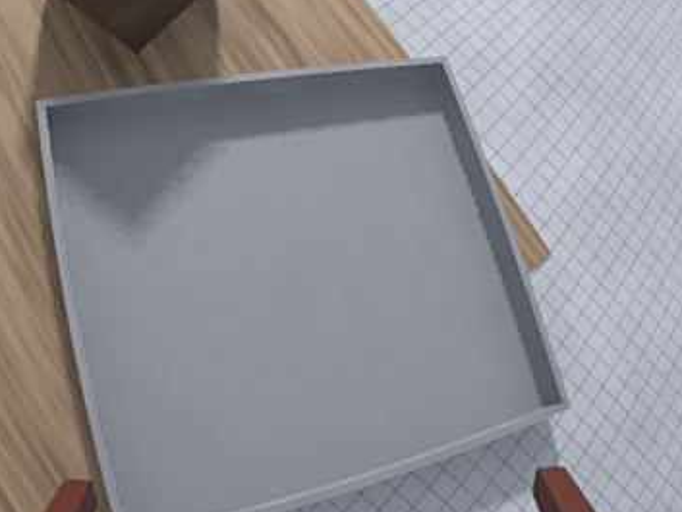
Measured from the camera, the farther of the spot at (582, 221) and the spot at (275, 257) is the spot at (582, 221).
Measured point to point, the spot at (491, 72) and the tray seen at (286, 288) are 5.9 inches apart.
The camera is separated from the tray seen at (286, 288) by 9.5 inches.
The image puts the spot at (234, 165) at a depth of 9.8 inches.
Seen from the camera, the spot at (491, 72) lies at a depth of 12.2 inches.
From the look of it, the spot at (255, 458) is 8.7 inches from the camera.
